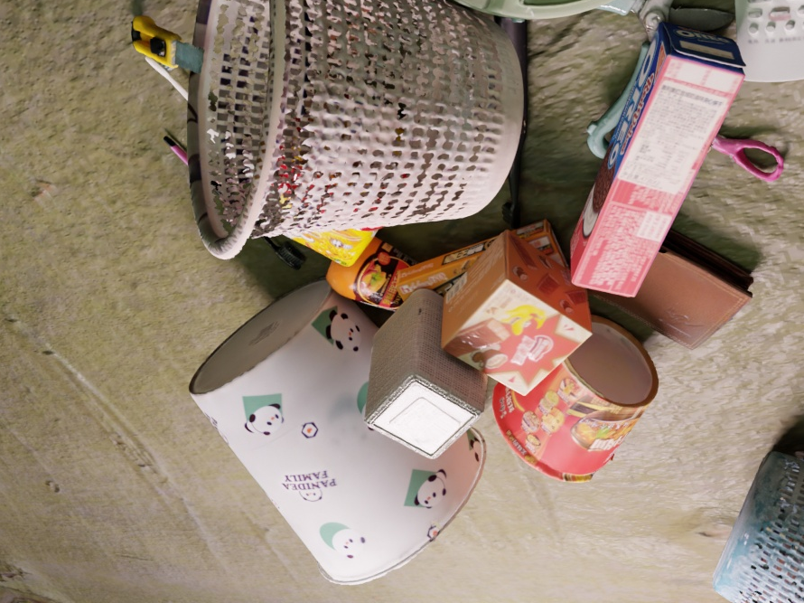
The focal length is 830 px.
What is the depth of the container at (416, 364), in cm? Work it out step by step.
Edges: (425, 289), (425, 457)
True size ≈ 15.0 cm
Size in the image = 457 − 289 = 168 px
Distance = focal length × true size ÷ size in the image = 830 × 15.0 ÷ 168 = 74.1 cm
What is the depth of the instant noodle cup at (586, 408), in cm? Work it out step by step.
Edges: (514, 452), (649, 355)
True size ≈ 15.8 cm
Size in the image = √((649 − 514)² + (452 − 355)²) = 166 px
Distance = focal length × true size ÷ size in the image = 830 × 15.8 ÷ 166 = 79.0 cm
